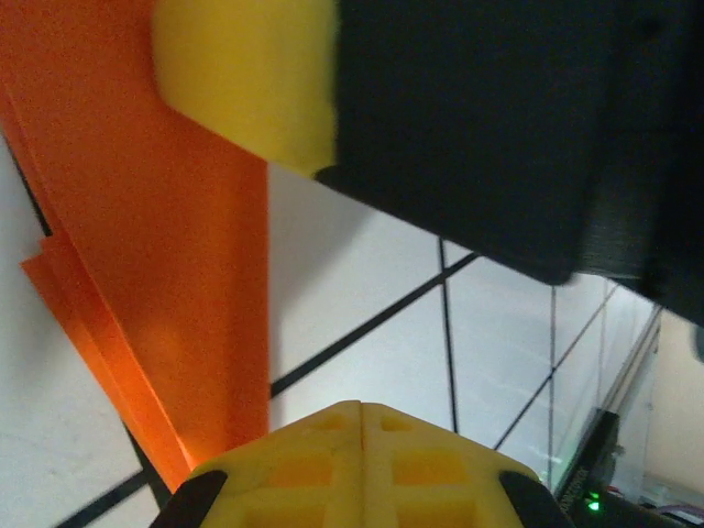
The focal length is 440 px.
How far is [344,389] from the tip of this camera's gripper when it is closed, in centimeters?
2.4

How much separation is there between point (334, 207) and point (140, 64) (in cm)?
5.1

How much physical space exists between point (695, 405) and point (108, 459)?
2.162ft

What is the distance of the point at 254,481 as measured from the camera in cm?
6.3

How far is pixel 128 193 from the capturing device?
7.1 cm

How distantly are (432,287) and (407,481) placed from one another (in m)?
0.078

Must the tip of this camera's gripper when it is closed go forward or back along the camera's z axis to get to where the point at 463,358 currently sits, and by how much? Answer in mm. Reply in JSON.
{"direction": "forward", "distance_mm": 72}

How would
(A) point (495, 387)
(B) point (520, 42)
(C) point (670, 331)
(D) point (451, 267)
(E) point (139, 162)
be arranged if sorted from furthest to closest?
(C) point (670, 331) > (A) point (495, 387) > (D) point (451, 267) > (E) point (139, 162) > (B) point (520, 42)

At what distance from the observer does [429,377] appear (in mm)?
149

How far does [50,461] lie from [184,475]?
25 millimetres

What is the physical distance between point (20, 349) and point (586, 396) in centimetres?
34.7

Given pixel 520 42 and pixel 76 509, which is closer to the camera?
pixel 520 42

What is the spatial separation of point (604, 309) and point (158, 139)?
328 mm

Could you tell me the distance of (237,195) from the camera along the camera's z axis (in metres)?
0.085

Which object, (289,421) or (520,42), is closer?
(520,42)

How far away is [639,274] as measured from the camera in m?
0.062

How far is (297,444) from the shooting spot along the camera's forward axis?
0.237ft

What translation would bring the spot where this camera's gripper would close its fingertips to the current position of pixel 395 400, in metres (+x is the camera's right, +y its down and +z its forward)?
(0.013, 0.008, 0.043)

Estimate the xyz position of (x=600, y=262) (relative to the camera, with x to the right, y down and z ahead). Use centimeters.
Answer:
(3.5, -0.1, 6.1)

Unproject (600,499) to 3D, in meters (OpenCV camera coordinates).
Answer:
(0.175, 0.163, 0.301)

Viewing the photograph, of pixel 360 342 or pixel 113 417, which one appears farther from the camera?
pixel 360 342

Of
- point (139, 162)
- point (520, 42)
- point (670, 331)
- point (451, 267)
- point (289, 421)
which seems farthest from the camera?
point (670, 331)

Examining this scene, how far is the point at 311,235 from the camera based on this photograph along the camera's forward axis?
0.334 ft

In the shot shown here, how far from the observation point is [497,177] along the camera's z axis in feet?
0.169

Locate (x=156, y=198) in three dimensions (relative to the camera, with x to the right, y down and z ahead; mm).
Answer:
(-33, -12, 74)

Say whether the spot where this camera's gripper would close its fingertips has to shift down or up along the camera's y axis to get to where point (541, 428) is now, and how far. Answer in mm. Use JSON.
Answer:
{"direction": "down", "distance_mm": 59}

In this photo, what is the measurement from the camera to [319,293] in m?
0.106
